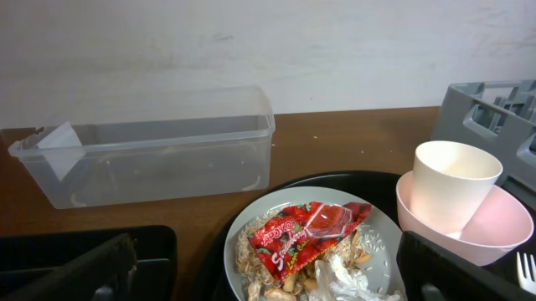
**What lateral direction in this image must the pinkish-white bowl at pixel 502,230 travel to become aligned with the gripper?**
left

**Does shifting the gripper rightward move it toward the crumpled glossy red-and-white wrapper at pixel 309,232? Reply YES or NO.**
YES

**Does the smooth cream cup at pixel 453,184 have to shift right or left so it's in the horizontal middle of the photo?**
left

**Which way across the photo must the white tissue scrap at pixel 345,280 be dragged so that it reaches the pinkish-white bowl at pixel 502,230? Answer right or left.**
right

